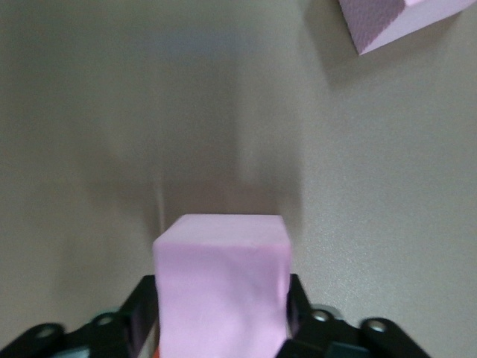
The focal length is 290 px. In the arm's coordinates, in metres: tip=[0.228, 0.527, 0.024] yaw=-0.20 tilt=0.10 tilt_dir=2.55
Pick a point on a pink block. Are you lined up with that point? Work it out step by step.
Pink block: pixel (222, 265)
Spot straight below the gripper: (221, 285)
Error right in the picture ≈ 0.005 m
Error up in the picture ≈ 0.022 m
Picture right, in the arm's axes = (cos(yaw), sin(yaw)) = (cos(-0.20), sin(-0.20)) = (0.980, -0.199)
Picture up, in the arm's axes = (-sin(yaw), cos(yaw)) = (0.199, 0.980)
Move = error right × picture right + error up × picture up = 0.005 × (0.980, -0.199) + 0.022 × (0.199, 0.980) = (0.009, 0.021) m
Target = tip + move = (0.228, 0.527) + (0.009, 0.021) = (0.237, 0.548) m
Distance to move = √(0.009² + 0.021²) = 0.023 m
Lined up (within 0.02 m)? 0.023 ≥ 0.02, so no
